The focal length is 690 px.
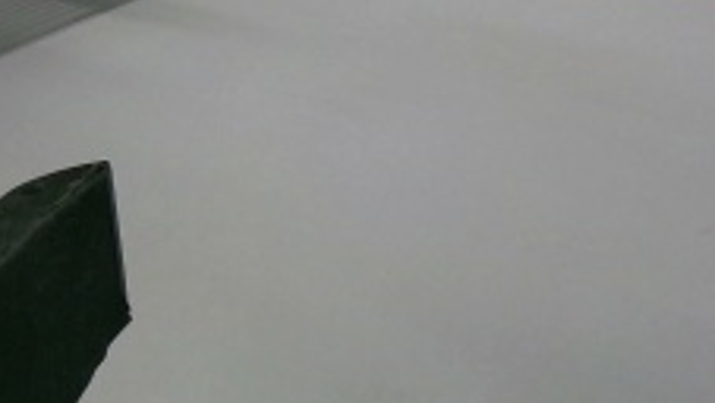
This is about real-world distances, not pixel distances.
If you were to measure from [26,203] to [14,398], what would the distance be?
0.072 feet

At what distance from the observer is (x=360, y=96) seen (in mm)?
306

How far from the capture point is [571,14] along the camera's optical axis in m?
0.36

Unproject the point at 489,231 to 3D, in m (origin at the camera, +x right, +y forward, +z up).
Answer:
(0.044, 0.228, -0.010)

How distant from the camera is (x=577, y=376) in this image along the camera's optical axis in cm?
18.0

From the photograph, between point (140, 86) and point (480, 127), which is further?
point (140, 86)

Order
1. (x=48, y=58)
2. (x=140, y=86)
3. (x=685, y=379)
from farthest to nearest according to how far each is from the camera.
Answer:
(x=48, y=58), (x=140, y=86), (x=685, y=379)

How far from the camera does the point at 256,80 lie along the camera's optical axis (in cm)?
32.5

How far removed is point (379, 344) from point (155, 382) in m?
0.06

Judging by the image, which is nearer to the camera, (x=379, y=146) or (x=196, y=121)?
(x=379, y=146)

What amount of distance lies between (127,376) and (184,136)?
12.2 cm

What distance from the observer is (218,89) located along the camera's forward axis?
1.051 ft

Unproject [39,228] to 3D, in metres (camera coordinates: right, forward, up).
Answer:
(-0.034, 0.075, -0.003)

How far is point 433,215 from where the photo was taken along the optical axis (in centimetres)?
23.7

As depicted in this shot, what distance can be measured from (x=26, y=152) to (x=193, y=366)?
148 millimetres

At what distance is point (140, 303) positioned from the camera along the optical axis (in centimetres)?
21.4

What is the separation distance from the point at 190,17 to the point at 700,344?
31.6 centimetres

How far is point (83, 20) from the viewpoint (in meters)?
0.40

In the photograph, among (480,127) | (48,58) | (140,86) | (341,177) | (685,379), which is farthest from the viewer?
(48,58)

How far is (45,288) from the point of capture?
77 millimetres

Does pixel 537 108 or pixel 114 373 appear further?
pixel 537 108

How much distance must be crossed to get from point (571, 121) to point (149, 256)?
171 mm

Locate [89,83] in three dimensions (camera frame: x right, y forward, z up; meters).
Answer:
(-0.130, 0.334, 0.058)
